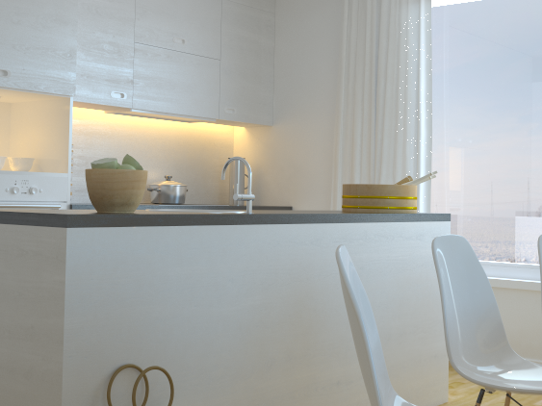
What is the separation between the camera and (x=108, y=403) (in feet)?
8.49

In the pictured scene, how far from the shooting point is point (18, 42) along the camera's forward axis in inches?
174

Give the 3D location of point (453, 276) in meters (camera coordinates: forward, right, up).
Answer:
(2.82, 0.60, -0.24)

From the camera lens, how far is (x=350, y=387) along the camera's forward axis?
365 centimetres

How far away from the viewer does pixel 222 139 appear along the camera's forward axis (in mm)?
6538

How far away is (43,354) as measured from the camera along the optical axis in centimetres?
253

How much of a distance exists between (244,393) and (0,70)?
226 centimetres

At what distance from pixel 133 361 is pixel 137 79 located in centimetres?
296

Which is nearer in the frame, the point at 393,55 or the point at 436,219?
the point at 436,219

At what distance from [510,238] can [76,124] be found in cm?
283

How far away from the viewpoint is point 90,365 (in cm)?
255

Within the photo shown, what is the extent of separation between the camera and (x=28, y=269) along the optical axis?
2.59 metres

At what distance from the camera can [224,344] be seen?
302 centimetres

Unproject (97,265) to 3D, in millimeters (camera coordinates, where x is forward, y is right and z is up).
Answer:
(2564, -520, -186)

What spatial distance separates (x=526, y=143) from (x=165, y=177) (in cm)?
239

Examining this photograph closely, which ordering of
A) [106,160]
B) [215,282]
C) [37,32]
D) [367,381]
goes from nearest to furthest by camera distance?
[367,381]
[106,160]
[215,282]
[37,32]

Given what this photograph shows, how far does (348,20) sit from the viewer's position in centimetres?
591

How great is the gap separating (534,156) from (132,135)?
8.67 feet

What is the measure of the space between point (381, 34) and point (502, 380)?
3.43 m

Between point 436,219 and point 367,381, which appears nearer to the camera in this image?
point 367,381

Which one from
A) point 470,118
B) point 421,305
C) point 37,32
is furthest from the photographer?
point 470,118

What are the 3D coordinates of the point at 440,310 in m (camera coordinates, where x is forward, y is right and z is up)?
(4.27, 0.84, -0.53)
